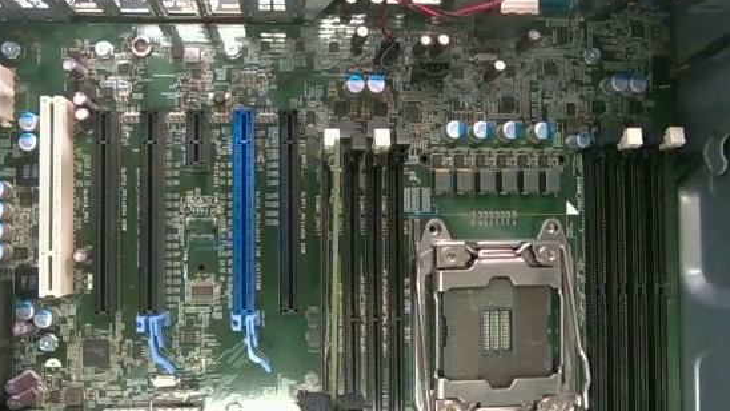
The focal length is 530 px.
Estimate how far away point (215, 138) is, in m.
0.240
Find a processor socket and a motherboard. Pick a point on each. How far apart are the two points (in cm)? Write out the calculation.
Processor socket: pixel (496, 311), depth ≈ 24.1 cm
Motherboard: pixel (235, 215), depth ≈ 23.4 cm
Difference across the image ≈ 12.7 cm
Depth difference = 24.1 - 23.4 = 0.7 cm
Total distance = √(difference across the image² + depth difference²) = √(12.7² + 0.7²) = 12.7 cm
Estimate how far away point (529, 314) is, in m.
0.242
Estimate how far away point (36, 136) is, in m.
0.229
